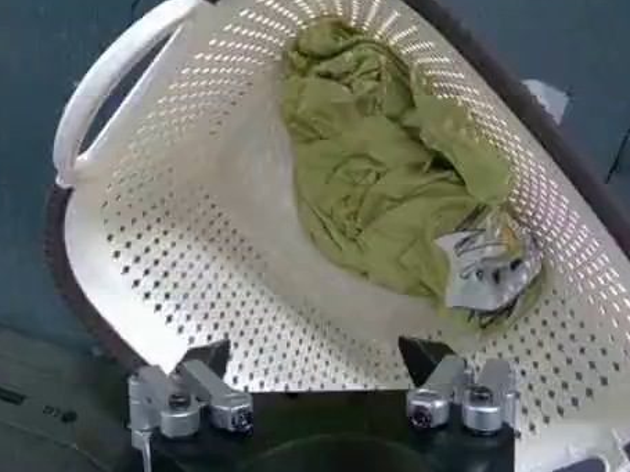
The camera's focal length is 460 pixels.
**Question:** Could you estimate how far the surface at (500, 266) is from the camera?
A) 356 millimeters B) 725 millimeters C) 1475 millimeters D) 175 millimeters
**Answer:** A

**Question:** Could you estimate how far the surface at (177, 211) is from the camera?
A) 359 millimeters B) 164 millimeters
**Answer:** A

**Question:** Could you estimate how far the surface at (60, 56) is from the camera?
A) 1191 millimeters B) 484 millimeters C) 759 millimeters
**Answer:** B

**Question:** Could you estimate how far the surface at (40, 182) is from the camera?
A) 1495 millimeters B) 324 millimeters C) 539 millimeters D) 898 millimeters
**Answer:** C

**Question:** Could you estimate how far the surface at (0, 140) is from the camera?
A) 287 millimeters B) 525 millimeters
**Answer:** B

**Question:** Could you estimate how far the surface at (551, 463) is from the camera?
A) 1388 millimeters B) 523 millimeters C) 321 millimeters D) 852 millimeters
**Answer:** C

